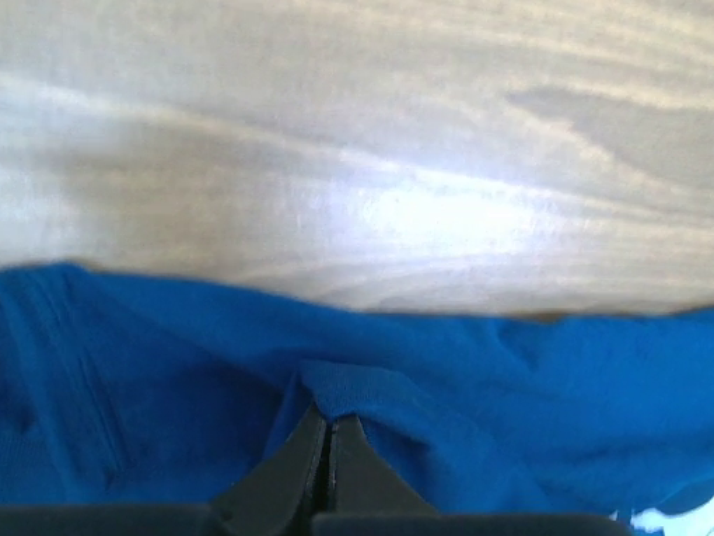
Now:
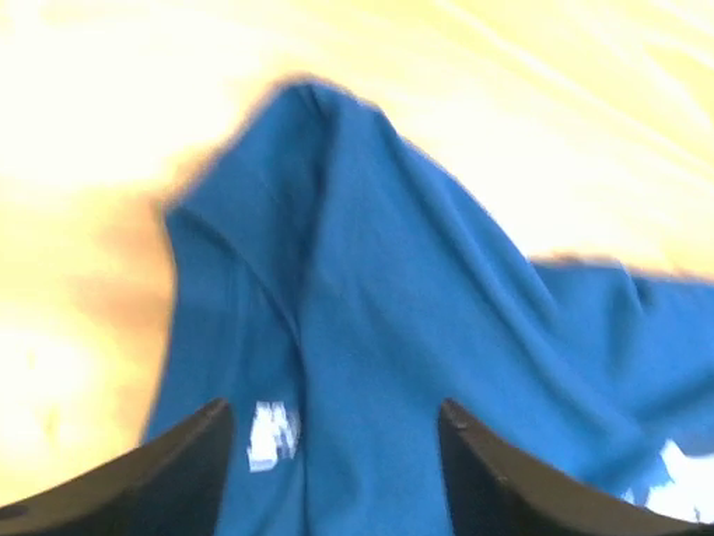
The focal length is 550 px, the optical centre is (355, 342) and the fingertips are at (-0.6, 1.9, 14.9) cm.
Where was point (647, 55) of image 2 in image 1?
[513, 105]
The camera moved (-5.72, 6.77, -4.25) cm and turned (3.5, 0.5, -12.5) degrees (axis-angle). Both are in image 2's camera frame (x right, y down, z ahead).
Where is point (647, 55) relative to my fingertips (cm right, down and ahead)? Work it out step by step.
In image 1: (513, 105)
Lens distortion: small
With the camera's turn undone = (513, 105) rotated by (-3.5, -0.5, 12.5) degrees = (547, 182)
Shift in y = 182 - 55 = 127 px
Pixels from centre = 182 - 342 = -160 px
Depth = (focal length × move down - pixels from centre × move ahead) / shift = (550 × 6.77 - (-160) × (-4.25)) / 127 = (3723.5 - 680) / 127 = 3043.5 / 127 = 24.0 cm
Right of the camera ≈ 13.0 cm
Down from the camera ≈ -12.8 cm
From the fingertips = (right, down, depth) - fingertips = (13.0, -12.8, 24.0) - (-0.6, 1.9, 14.9) = (13.6, -14.7, 9.1) cm
If I closed now, would that point be between the fingertips? no
